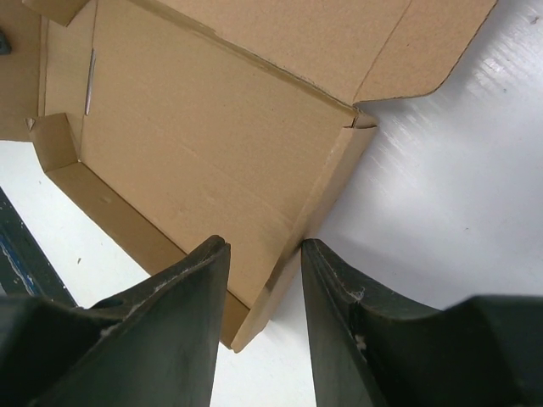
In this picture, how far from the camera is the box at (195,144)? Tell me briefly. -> 19.5 cm.
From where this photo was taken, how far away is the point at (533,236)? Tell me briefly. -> I'd say 12.3 cm.
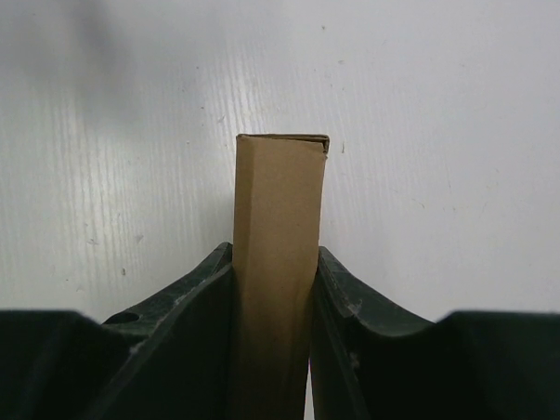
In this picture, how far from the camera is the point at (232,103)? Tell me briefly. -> 24.7 cm.
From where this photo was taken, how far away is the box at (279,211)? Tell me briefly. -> I'd say 11.0 cm.
